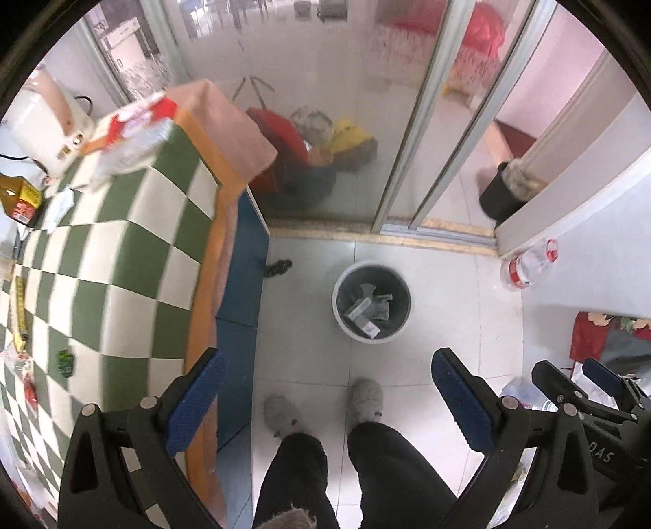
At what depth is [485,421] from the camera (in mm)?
61

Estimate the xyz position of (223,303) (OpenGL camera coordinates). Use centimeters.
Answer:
(-23.1, -6.1, -52.4)

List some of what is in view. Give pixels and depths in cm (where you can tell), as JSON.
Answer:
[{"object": "checked table", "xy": [134, 252], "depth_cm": 21.9}, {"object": "oil bottle", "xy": [20, 197]}]

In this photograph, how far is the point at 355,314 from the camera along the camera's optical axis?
817mm

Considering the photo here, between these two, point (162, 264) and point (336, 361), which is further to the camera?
point (336, 361)

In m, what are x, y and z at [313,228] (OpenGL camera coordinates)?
(-0.062, 0.203, -1.061)

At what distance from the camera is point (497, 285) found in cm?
101.7

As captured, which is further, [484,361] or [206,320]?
[484,361]

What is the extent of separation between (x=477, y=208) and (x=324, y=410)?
1.23 meters

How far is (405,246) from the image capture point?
1.05 metres

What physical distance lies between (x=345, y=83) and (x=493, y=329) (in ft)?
3.69

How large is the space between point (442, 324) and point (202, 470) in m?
0.98

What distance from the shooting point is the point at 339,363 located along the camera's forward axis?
0.92 metres

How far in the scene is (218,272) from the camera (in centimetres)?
41.1

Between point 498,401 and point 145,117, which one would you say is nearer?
point 498,401

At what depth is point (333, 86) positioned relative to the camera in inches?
16.51

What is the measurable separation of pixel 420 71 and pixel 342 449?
1198mm

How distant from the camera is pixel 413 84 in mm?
382
